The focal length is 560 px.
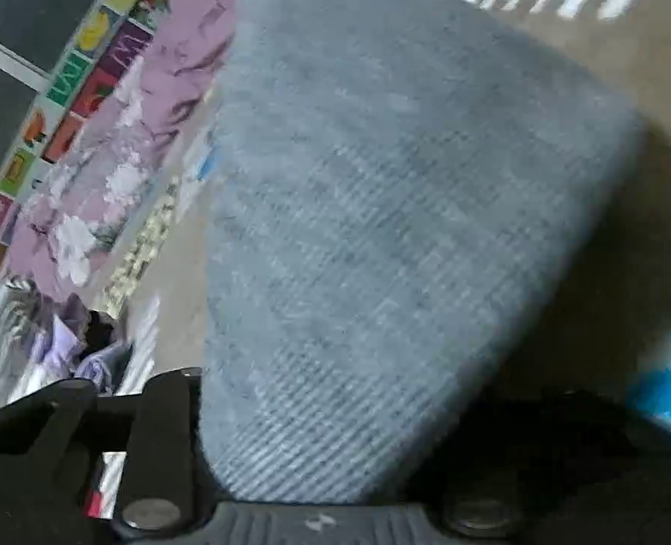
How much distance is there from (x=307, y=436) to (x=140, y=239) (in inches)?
33.89

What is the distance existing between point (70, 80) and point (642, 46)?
67.75 inches

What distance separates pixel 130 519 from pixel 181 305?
0.36 metres

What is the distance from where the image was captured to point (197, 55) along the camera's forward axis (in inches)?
49.39

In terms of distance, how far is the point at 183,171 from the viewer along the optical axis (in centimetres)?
83.7

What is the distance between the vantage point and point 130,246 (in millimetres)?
931

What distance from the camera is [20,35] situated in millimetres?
1432

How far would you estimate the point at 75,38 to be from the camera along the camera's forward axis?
4.769 feet

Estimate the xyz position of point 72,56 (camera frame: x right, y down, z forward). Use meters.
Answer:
(-0.799, -0.640, 1.474)

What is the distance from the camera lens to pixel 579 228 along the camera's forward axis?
0.07 meters

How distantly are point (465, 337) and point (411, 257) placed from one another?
0.044 ft

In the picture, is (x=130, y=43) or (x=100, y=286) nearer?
(x=100, y=286)

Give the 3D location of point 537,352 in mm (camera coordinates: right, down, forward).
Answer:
(44, 18, 116)

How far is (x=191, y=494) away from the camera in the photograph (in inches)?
2.45

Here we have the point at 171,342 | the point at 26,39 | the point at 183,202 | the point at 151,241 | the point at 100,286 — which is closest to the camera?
the point at 171,342

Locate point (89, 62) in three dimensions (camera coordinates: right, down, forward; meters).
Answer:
(-0.746, -0.625, 1.495)

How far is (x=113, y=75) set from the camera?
1.53 metres

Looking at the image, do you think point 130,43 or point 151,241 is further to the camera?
point 130,43

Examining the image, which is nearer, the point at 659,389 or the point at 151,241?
the point at 659,389

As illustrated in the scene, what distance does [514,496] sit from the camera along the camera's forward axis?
0.06 m

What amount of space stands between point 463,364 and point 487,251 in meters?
0.02

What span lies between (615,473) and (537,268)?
0.03m

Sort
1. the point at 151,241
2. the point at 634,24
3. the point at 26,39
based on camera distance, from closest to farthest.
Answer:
the point at 634,24
the point at 151,241
the point at 26,39
